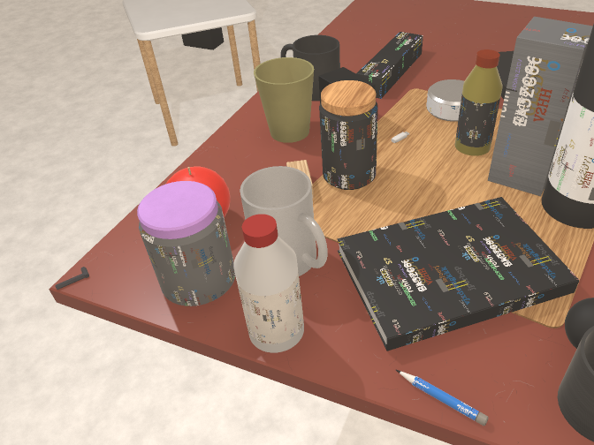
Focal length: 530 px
- dist the box at (536, 101) to the pen at (445, 398) (millimetres)?
- 367 mm.
- What's the z-distance of point (187, 387) from the camera (millimetres)?
- 1316 mm.
- Estimate the camera's range to point (215, 273). (in millimetres)
- 567 mm.
